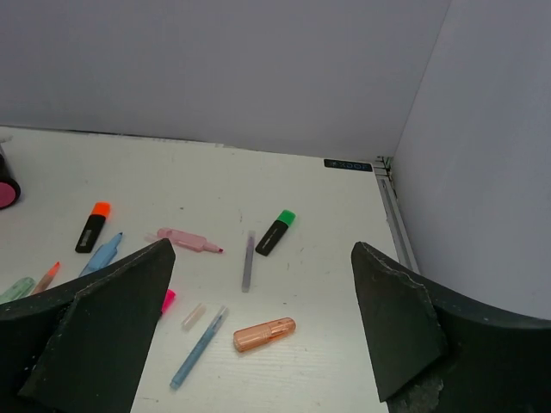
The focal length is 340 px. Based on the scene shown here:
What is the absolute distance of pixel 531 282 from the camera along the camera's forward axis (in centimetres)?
36.1

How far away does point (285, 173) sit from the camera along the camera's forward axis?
28.69 inches

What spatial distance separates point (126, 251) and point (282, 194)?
0.30m

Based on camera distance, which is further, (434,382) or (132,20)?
(132,20)

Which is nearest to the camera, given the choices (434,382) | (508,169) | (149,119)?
(434,382)

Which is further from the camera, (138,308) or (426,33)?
(426,33)

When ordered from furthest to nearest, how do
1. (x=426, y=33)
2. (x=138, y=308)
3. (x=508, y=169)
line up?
1. (x=426, y=33)
2. (x=508, y=169)
3. (x=138, y=308)

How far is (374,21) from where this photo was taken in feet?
2.06

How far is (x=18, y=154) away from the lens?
70.6cm

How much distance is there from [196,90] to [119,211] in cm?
31.7

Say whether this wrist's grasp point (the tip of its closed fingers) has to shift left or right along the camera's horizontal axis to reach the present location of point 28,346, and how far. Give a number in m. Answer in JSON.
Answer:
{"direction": "left", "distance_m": 0.041}

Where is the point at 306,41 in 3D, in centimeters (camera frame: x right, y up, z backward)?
(6.1, 33.5, -65.9)

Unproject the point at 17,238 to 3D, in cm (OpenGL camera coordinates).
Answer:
(-41.9, -4.4, -54.0)

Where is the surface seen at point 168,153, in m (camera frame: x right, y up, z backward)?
(-0.239, 0.130, -0.750)

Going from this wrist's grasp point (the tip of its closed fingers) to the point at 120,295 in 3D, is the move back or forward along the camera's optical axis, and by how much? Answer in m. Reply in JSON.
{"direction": "back", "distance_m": 0.049}

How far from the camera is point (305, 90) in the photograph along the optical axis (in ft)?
2.38

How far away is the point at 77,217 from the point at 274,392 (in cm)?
44.4

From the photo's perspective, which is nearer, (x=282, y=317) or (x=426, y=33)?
(x=282, y=317)

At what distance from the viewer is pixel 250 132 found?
31.56 inches

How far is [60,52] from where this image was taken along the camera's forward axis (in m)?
0.70

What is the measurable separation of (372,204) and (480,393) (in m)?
0.63

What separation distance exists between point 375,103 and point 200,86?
0.39 m

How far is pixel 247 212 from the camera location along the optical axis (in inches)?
24.68

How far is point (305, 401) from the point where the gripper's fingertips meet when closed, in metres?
0.32

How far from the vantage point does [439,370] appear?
0.07 m

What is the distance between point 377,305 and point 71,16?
806 millimetres

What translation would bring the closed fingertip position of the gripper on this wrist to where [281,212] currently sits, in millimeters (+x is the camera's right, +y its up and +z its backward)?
(16, 16, -487)
